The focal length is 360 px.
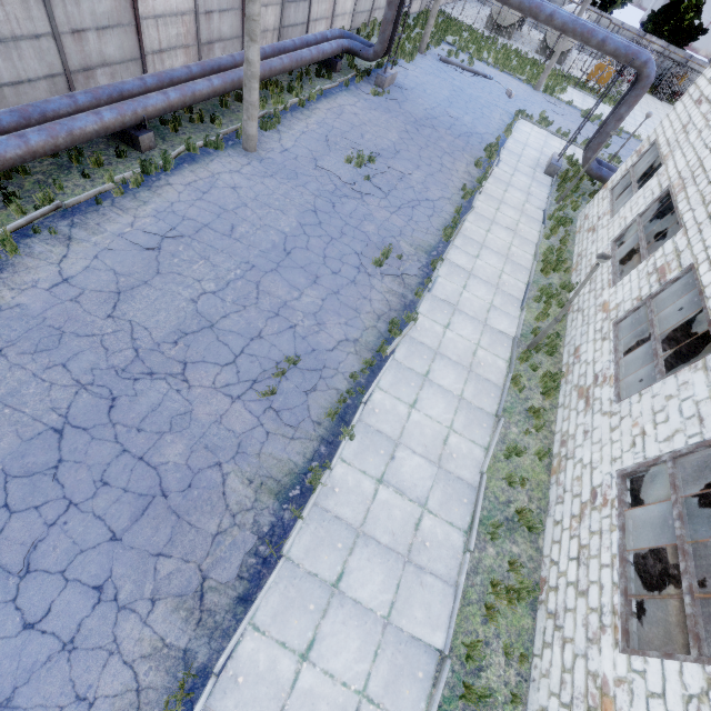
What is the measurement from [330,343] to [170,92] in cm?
959

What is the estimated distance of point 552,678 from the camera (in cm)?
561

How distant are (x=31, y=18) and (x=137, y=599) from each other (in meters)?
14.2

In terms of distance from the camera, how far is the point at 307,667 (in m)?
5.33

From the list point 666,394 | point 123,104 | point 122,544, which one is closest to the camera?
point 122,544

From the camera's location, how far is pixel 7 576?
16.5ft

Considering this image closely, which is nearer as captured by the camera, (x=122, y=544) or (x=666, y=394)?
(x=122, y=544)

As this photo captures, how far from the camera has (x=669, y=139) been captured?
12.0 metres

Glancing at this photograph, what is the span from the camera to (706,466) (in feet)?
30.6

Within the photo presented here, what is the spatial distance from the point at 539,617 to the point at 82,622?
24.3 feet

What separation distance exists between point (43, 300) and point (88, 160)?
4.97 metres

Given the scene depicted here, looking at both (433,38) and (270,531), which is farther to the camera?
(433,38)

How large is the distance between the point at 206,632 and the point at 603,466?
7.54 meters

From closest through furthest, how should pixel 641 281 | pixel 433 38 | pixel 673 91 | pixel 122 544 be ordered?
pixel 122 544, pixel 641 281, pixel 433 38, pixel 673 91

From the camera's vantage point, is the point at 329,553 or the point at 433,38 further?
the point at 433,38

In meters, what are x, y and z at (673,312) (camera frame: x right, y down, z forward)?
(11.97, -1.61, 13.37)

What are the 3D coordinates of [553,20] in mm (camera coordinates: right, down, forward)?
(8358, -14118, 14984)

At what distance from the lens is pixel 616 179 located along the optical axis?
1474 cm

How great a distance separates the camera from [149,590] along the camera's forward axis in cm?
534

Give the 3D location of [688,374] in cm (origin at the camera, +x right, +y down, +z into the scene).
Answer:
(587, 34, 627)

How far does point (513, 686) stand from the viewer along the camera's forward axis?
5.88m

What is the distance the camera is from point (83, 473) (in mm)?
5945

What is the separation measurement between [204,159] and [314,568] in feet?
40.3
